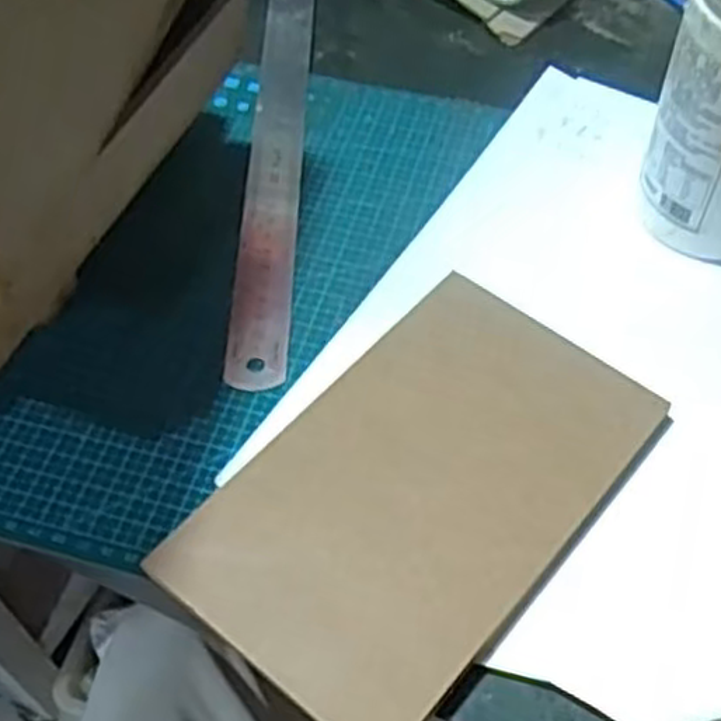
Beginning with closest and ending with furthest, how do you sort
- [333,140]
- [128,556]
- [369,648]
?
[369,648]
[128,556]
[333,140]

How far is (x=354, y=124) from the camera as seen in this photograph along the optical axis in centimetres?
51.0

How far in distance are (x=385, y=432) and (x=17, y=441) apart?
0.15m

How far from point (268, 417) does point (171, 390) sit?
43mm

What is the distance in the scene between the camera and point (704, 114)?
1.286ft

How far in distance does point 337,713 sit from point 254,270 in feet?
0.68

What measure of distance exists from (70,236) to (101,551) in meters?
0.12

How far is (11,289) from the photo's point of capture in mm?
302

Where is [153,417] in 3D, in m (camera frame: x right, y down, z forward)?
(-0.085, 0.024, 0.398)

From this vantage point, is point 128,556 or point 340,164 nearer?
point 128,556

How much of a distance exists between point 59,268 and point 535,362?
0.19m

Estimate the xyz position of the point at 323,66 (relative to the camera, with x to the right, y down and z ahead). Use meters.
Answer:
(-0.021, -0.167, 0.544)

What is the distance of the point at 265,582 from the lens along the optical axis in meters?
0.34

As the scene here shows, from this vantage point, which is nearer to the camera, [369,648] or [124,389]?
[369,648]

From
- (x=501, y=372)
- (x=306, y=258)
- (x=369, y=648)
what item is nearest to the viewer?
(x=369, y=648)

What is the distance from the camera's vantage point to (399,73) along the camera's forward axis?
1.774ft

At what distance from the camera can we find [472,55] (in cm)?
54.6

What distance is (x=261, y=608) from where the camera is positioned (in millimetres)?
336

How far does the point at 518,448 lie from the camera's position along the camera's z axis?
14.93 inches

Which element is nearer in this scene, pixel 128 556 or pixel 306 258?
pixel 128 556

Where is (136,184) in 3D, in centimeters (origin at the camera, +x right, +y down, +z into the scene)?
(-8.6, -6.8, 37.2)

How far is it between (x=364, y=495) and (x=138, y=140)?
15.8 cm

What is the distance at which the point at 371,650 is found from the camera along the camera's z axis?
1.074 feet
